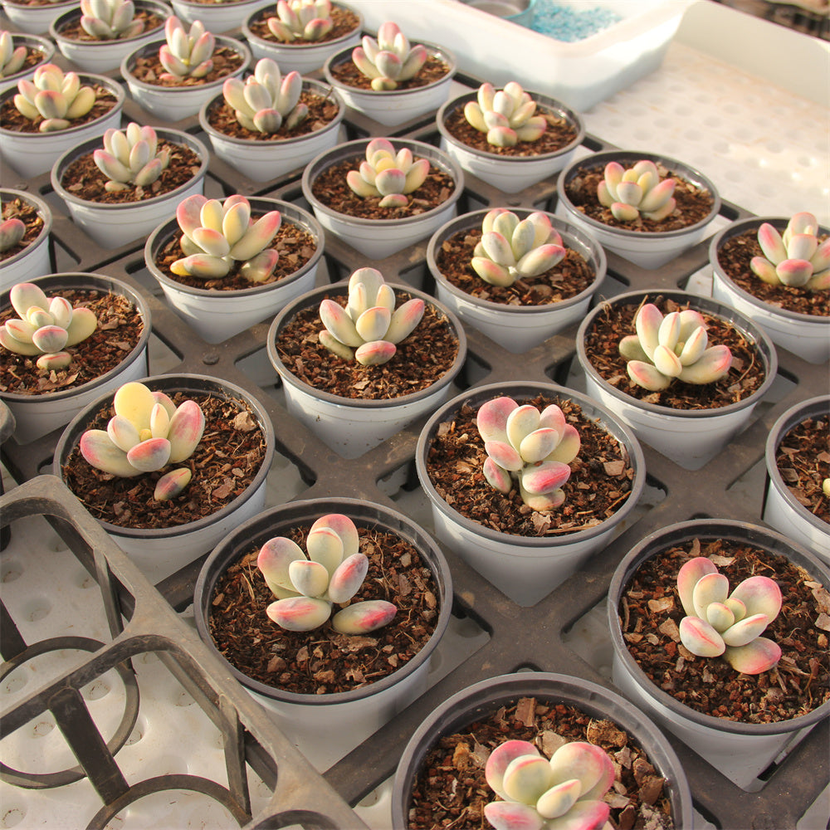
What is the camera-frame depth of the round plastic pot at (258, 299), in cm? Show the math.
Opposite edges: (165, 297), (316, 221)
Actual size parallel to the image plane ≈ 8.2 cm
Apparent size = √((316 - 165)² + (297 - 221)²) = 169 px
Focal length ≈ 1260 px
Depth = focal length · actual size / apparent size = 1260 · 8.2 / 169 = 61.1 cm
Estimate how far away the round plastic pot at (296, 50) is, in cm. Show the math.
Opposite edges: (241, 29), (361, 35)
Actual size parallel to the image plane ≈ 7.8 cm
Apparent size = √((361 - 241)² + (35 - 29)²) = 120 px
Depth = focal length · actual size / apparent size = 1260 · 7.8 / 120 = 81.9 cm
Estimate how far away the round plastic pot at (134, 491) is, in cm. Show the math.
Opposite edges: (100, 525), (250, 393)
Actual size parallel to the image plane ≈ 8.2 cm
Apparent size = √((250 - 100)² + (525 - 393)²) = 200 px
Depth = focal length · actual size / apparent size = 1260 · 8.2 / 200 = 51.7 cm
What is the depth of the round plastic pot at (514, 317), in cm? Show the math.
Opposite edges: (427, 266), (606, 266)
Actual size parallel to the image plane ≈ 8.7 cm
Apparent size = 606 - 427 = 179 px
Depth = focal length · actual size / apparent size = 1260 · 8.7 / 179 = 61.2 cm
